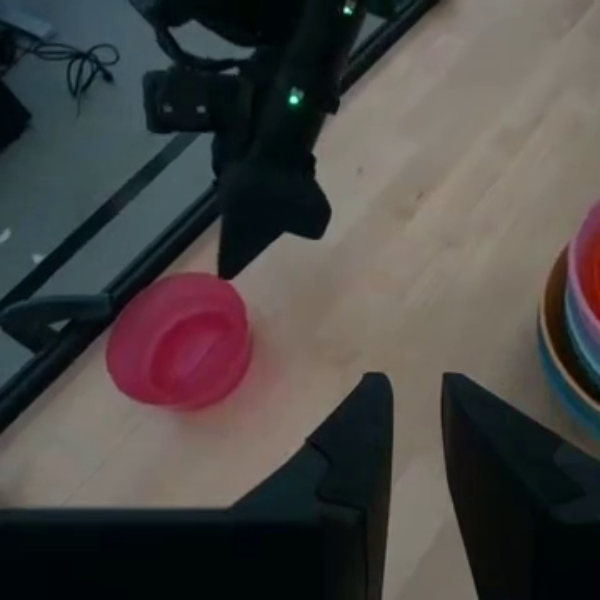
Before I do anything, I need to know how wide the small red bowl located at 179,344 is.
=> about 120 millimeters
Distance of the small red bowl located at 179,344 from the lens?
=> about 478 millimeters
